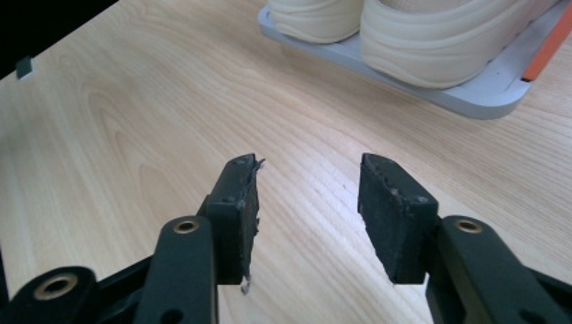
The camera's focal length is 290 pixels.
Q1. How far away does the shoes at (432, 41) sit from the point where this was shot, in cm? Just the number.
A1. 16.6

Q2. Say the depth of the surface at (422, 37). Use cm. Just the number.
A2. 16.7

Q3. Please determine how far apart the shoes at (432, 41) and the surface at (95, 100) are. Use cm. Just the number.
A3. 32.5

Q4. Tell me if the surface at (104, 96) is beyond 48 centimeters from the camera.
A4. no

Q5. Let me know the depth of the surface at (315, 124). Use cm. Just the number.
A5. 22.2

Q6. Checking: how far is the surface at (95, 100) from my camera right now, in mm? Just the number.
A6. 315

